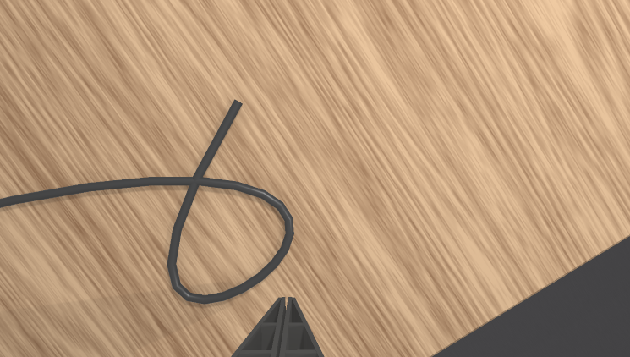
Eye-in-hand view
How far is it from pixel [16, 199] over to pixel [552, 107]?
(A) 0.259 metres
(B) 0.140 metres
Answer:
A
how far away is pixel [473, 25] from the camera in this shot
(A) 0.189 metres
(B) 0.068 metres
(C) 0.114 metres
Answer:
A
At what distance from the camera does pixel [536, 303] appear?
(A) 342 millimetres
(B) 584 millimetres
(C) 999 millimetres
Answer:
C
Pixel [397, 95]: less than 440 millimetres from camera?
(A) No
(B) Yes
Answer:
B
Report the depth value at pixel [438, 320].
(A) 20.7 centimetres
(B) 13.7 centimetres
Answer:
A
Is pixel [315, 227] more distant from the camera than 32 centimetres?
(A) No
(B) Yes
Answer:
A
